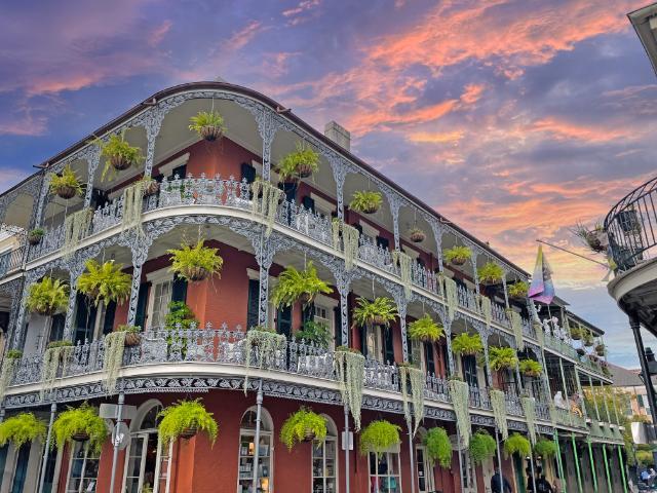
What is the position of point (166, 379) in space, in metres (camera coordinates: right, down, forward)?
(-3.08, 2.53, 10.07)

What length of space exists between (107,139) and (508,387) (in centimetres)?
1940

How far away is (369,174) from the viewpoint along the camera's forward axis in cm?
1566

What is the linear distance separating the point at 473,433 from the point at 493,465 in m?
5.02

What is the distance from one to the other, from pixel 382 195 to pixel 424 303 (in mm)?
3682

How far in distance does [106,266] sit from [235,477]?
5511 millimetres

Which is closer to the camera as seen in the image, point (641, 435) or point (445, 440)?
point (641, 435)

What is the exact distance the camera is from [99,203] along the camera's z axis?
16.5m

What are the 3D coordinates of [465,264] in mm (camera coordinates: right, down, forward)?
(6056, 794, 23344)

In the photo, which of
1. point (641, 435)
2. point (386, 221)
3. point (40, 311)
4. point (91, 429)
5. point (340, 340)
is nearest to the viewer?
point (641, 435)

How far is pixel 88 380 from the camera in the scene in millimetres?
10922

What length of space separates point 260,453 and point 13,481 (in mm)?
7703

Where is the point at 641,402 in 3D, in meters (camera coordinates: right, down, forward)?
(39.72, 19.76, 67.12)

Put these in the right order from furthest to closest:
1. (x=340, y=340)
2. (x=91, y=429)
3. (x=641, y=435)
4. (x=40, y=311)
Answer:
(x=340, y=340)
(x=40, y=311)
(x=91, y=429)
(x=641, y=435)

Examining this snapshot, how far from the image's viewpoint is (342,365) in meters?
12.1

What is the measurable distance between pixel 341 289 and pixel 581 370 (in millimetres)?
20133

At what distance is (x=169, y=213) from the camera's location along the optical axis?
37.3 ft

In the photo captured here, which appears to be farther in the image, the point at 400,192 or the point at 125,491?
the point at 400,192

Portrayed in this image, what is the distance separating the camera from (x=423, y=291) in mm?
16484

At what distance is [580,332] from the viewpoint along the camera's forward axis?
98.1 feet

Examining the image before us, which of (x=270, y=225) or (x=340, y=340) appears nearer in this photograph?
(x=270, y=225)

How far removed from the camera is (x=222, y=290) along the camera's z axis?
1245 cm

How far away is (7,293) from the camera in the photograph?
15516mm
